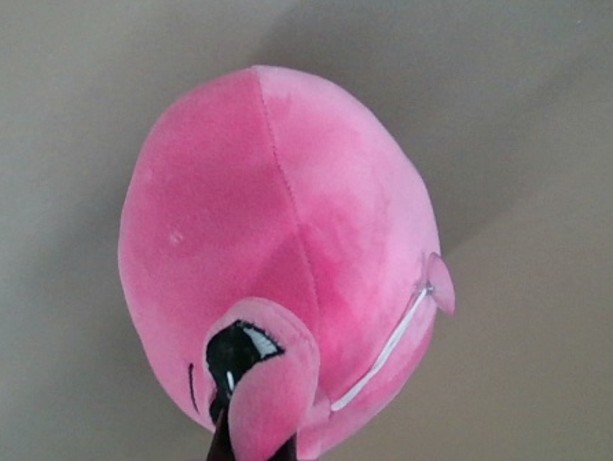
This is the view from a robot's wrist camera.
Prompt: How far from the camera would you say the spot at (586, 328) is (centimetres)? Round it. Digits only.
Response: 40

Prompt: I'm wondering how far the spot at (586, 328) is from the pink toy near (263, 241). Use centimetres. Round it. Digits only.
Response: 31

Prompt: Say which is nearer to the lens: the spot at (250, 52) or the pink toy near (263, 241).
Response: pink toy near (263, 241)

